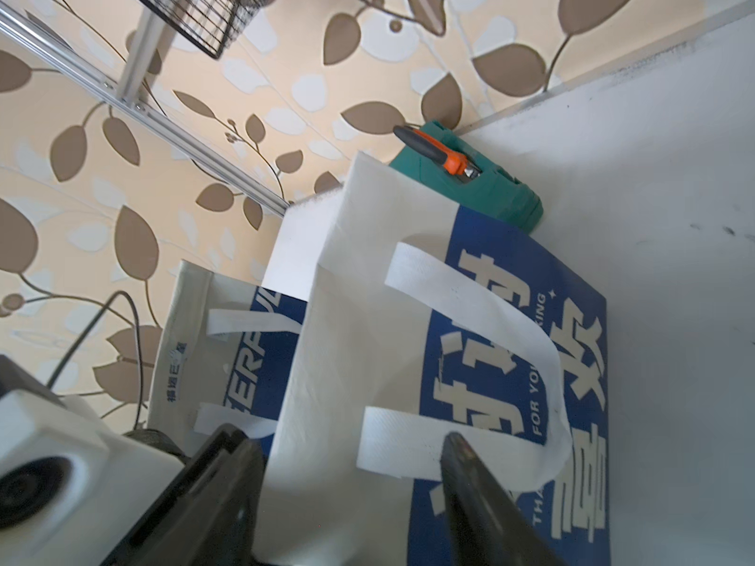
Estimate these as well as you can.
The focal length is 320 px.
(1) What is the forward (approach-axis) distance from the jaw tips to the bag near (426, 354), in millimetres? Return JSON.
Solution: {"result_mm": 85}
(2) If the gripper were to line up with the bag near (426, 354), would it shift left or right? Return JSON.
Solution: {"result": "right"}
